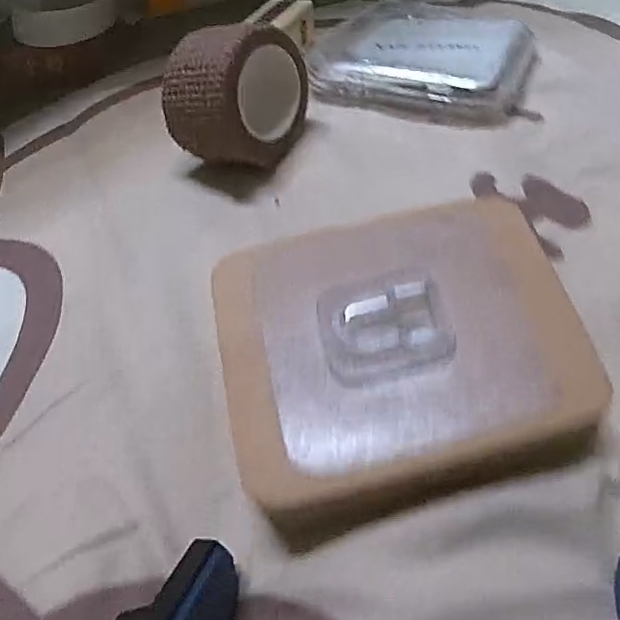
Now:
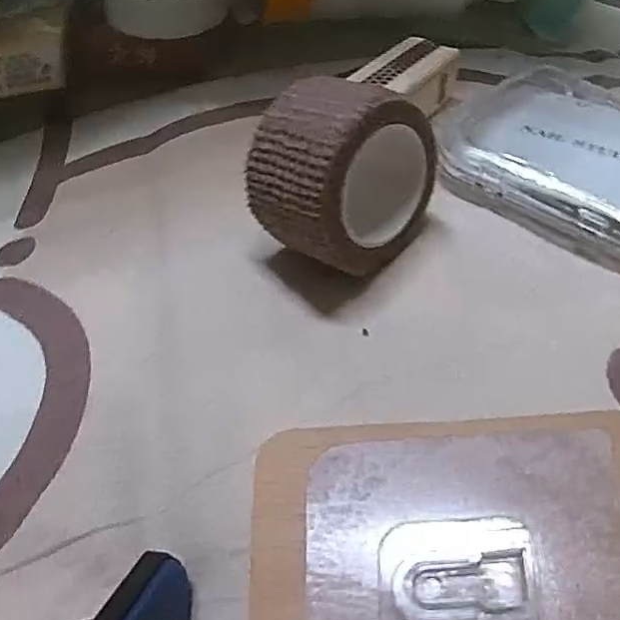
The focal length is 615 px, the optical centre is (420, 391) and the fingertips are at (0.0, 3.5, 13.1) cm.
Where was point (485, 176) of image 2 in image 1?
[348, 80]
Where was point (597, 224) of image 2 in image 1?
[443, 92]
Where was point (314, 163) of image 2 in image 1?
[213, 80]
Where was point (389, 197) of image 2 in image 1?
[275, 102]
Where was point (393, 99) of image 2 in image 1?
[258, 30]
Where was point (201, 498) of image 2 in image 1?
[170, 339]
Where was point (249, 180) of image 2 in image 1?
[165, 110]
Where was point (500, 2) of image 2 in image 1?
out of view
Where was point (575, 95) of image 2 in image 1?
[415, 17]
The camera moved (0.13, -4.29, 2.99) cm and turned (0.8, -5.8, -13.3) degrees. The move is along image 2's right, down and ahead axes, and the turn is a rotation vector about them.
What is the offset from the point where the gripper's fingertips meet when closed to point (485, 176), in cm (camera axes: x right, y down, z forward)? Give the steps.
Same point in image 1: (348, 80)
Lens distortion: too large to triangulate
Estimated depth ~ 15.9 cm
Right of the camera ~ 1.8 cm
Down from the camera ~ -5.8 cm
From the fingertips = (right, down, depth) - fingertips = (1.8, -5.8, 15.9) - (0.0, 3.5, 13.1) = (1.8, -9.3, 2.8) cm
Is that point where the fingertips would close? no
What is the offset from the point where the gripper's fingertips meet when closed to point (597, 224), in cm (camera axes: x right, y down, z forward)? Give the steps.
Same point in image 1: (443, 92)
Lens distortion: too large to triangulate
Estimated depth ~ 15.0 cm
Right of the camera ~ 4.6 cm
Down from the camera ~ -4.3 cm
From the fingertips = (right, down, depth) - fingertips = (4.6, -4.3, 15.0) - (0.0, 3.5, 13.1) = (4.6, -7.8, 1.9) cm
Is that point where the fingertips would close? no
